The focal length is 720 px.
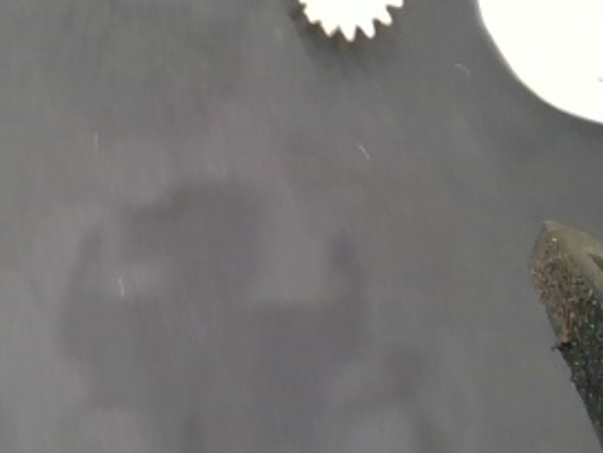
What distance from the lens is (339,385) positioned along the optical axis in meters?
0.333

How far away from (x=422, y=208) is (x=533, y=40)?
85 millimetres

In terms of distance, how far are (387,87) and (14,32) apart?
164mm

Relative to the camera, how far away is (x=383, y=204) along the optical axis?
0.331 metres

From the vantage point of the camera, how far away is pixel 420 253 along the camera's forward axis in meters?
0.336

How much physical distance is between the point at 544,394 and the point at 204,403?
0.522 ft

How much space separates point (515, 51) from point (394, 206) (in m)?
0.084

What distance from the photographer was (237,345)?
32.3 centimetres

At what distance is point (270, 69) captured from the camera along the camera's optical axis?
1.044ft

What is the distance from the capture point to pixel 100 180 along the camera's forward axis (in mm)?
307

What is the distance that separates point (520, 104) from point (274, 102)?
110 mm

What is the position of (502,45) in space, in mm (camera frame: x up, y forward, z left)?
(78, 330, -85)

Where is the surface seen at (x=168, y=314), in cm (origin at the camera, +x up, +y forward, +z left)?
(-4.0, 31.6, 6.0)

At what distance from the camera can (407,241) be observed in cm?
33.4

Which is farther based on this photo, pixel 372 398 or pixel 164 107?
pixel 372 398

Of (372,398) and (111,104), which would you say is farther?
(372,398)

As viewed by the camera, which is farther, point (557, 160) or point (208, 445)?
point (557, 160)

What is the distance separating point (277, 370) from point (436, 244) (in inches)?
3.61

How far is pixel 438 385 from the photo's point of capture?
34.1 centimetres

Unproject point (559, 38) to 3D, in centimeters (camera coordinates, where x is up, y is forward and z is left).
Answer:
(8.1, 33.3, -11.0)

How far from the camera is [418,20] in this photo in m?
0.328
